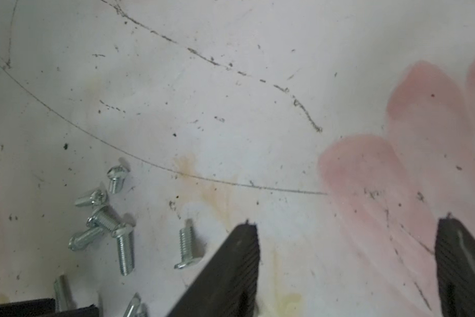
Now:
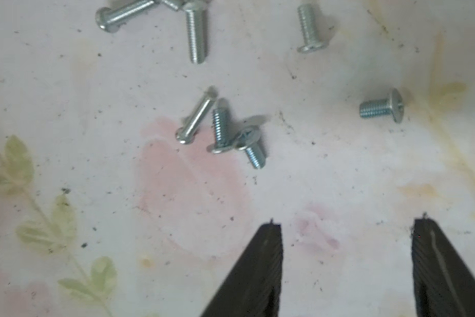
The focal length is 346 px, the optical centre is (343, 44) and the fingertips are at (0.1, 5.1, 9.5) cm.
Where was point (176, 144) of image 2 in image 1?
out of view
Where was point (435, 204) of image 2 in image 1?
out of view
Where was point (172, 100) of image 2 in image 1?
[115, 304]
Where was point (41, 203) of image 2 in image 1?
out of view
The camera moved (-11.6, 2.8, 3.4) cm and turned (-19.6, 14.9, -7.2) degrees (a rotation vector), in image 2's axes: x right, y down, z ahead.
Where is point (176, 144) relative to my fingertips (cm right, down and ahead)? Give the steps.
Match in image 1: out of view, so can't triangulate
Depth ≈ 15.5 cm
Right of the camera ≈ -7.5 cm
Down from the camera ≈ 4.2 cm
From the fingertips = (right, down, depth) − fingertips = (-7.5, 4.2, 15.5) − (0.1, 5.1, 9.5) = (-7.6, -0.9, 6.0) cm
Would the fingertips close on that exact spot? no
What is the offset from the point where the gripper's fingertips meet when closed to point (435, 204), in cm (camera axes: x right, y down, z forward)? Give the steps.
Match in image 1: out of view, so can't triangulate
Depth ≈ 14.4 cm
Right of the camera ≈ 3.8 cm
Down from the camera ≈ 6.2 cm
From the fingertips = (right, down, depth) − fingertips = (3.8, 6.2, 14.4) − (0.1, 5.1, 9.5) = (3.7, 1.1, 4.9) cm
Would the fingertips close on that exact spot? no
